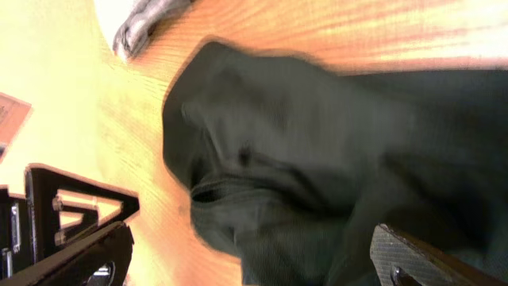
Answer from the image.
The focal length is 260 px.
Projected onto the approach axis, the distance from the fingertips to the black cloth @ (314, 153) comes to 0.079 m.
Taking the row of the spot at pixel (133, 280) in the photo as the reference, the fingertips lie above it.
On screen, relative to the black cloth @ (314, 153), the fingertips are lower.
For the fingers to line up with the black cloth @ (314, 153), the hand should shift 0.041 m to the right.
